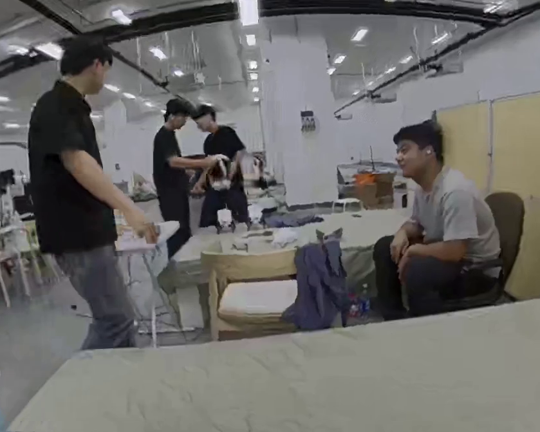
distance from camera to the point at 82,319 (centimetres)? About 256.8 centimetres.
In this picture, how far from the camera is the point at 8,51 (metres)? About 5.666 metres.
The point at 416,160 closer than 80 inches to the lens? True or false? True.
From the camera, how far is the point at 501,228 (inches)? About 60.8 inches.
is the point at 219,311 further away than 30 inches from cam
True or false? True.
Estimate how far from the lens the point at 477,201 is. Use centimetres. About 144.6 centimetres.
